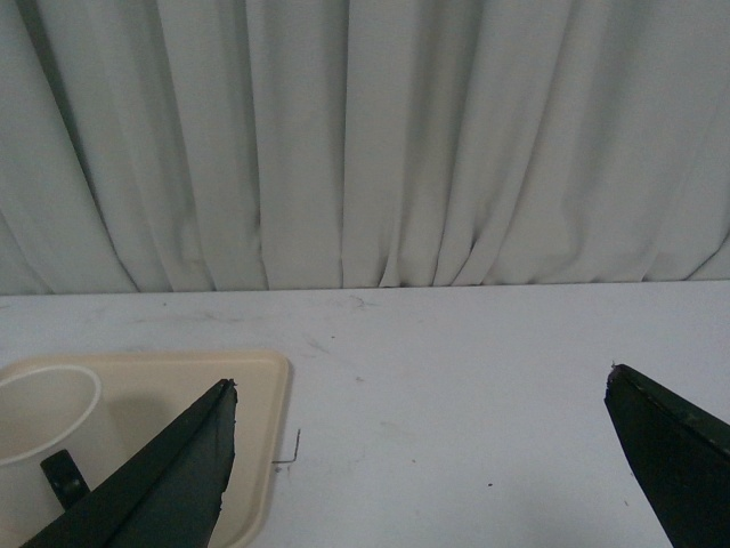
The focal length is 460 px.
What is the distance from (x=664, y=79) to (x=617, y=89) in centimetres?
4.2

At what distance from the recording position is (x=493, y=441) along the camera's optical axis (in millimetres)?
404

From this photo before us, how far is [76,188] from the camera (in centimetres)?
51.4

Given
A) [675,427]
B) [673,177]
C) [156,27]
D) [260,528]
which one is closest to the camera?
[675,427]

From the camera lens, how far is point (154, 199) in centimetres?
51.8

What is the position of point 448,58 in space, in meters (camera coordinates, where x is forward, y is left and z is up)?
(0.453, -0.084, 0.221)

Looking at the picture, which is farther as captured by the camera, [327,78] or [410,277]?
[410,277]

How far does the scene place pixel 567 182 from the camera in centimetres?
52.3

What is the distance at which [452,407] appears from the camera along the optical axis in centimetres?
43.9

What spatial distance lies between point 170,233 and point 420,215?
0.304 m

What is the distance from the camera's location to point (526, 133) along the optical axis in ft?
1.550

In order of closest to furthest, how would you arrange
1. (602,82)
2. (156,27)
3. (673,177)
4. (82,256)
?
(156,27)
(602,82)
(673,177)
(82,256)

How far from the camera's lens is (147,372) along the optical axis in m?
0.486

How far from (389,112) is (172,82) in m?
0.222

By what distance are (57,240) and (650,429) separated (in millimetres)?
648

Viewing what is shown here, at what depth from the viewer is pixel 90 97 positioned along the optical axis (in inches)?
18.21

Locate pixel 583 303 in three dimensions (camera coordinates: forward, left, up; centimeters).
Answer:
(58.6, -28.2, -3.1)

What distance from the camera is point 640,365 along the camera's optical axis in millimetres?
485

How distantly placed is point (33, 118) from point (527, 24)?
1.633 feet

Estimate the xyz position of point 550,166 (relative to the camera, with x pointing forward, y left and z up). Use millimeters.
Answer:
(506, -207, 127)

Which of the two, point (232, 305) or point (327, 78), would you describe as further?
point (232, 305)

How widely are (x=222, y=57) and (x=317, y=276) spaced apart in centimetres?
28.0

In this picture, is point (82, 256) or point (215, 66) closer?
point (215, 66)
